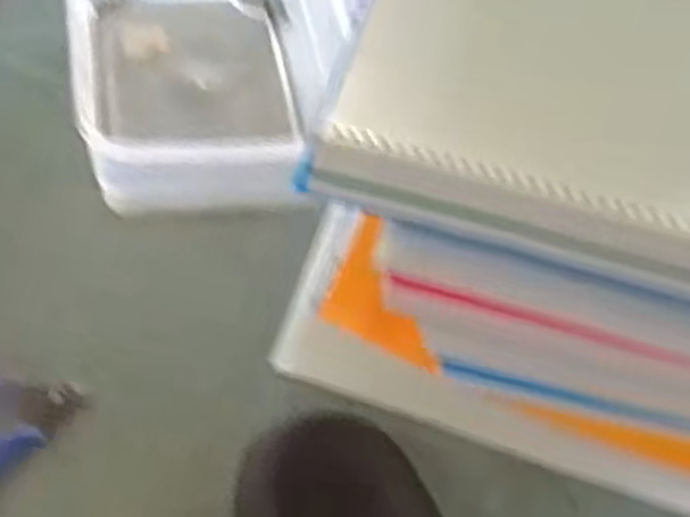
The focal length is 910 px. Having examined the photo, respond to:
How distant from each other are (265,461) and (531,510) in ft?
0.43

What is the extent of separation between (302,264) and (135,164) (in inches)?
4.16

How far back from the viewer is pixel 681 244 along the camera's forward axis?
402 millimetres

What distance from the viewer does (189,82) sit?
22.66 inches

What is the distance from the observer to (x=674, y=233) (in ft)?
1.32

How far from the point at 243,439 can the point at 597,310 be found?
0.17m

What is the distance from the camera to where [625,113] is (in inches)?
16.52

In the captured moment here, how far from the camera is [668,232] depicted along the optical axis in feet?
1.32

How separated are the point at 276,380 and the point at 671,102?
0.702 ft

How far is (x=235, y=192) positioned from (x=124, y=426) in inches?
5.63

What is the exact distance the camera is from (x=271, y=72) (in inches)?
23.18

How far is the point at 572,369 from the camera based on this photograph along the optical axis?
1.408ft

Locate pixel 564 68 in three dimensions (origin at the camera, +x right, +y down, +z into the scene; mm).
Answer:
(91, -81, 426)

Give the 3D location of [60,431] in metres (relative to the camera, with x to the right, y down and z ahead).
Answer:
(-0.137, 0.083, 0.420)

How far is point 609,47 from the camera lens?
43.4 cm

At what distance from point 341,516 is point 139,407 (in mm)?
113

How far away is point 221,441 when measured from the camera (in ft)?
1.44

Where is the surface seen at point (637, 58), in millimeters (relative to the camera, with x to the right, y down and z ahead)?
(122, -85, 434)
